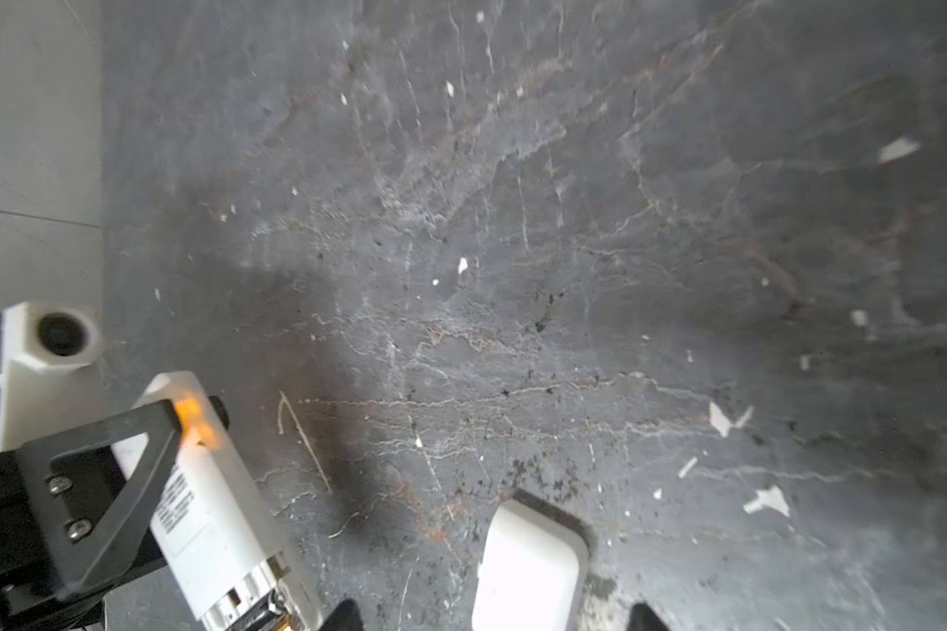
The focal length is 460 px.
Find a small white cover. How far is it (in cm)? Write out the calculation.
Pixel: (526, 589)
Edge pixels: (478, 573), (583, 600)
Size in the image = √((583 - 478)² + (600 - 573)²) = 108 px
Actual size ≈ 4.0 cm
Distance from the camera = focal length × actual size / size in the image = 460 × 4.0 / 108 = 17.0 cm
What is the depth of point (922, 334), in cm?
11.0
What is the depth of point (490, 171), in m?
0.18
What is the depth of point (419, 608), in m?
0.21
